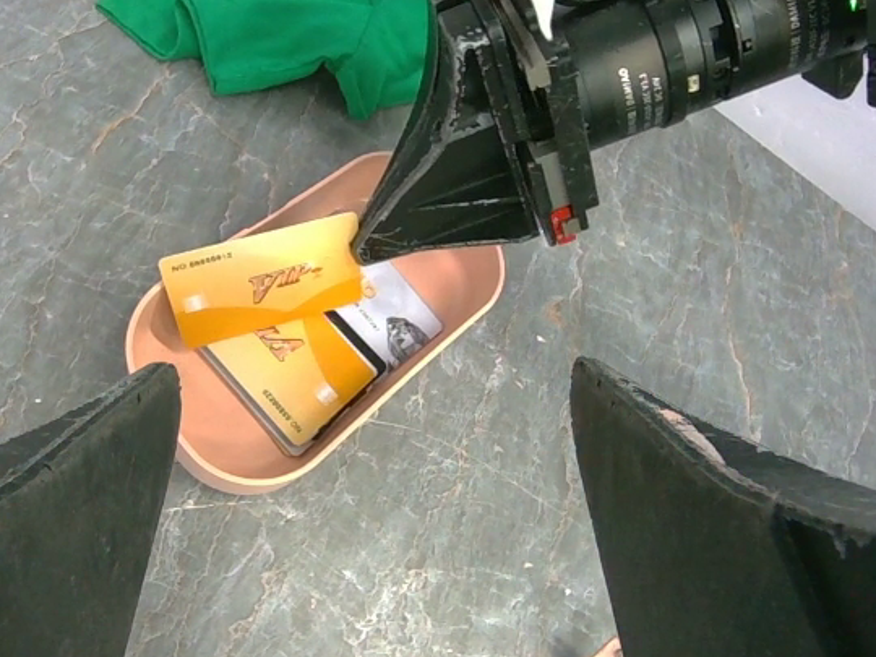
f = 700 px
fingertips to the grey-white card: 0.218m
